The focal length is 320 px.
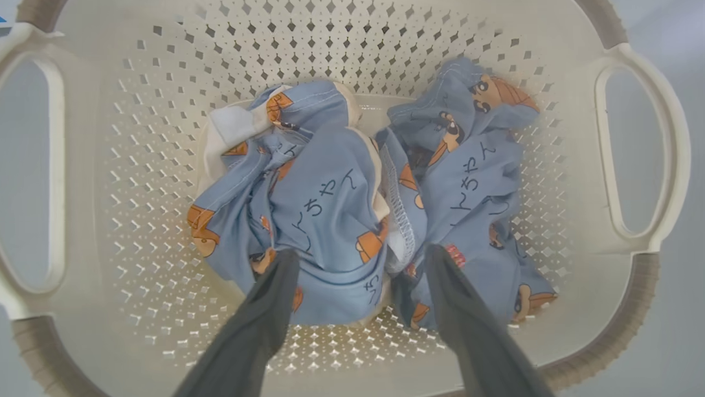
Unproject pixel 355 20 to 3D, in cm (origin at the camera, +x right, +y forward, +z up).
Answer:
(0.3, 21.4, 11.5)

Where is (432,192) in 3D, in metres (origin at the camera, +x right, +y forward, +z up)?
(0.048, 0.187, 0.003)

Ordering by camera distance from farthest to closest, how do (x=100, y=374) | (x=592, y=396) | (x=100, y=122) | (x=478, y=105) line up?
(x=592, y=396) → (x=478, y=105) → (x=100, y=122) → (x=100, y=374)

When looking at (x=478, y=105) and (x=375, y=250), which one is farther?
(x=478, y=105)

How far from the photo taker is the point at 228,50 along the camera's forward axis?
0.729ft

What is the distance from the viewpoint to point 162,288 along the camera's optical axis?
0.620 ft

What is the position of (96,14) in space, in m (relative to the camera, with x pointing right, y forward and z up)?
(-0.117, 0.154, 0.084)

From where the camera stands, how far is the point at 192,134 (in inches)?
9.29

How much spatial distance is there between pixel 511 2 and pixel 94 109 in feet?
0.772

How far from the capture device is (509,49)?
21.8 cm

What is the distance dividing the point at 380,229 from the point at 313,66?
15.5 cm

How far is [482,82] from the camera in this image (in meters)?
0.232

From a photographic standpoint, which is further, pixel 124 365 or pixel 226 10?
pixel 226 10

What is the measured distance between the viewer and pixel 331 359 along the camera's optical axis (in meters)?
0.173

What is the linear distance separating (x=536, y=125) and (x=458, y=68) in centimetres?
7.0

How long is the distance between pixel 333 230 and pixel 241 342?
0.290 feet

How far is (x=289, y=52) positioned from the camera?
23.4 centimetres

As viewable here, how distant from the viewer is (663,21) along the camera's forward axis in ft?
1.148

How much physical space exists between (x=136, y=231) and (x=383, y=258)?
0.139m

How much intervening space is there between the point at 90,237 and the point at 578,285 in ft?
0.858

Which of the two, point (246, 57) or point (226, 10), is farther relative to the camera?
point (246, 57)

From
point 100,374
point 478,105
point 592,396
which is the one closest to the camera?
point 100,374

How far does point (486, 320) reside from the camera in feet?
0.225
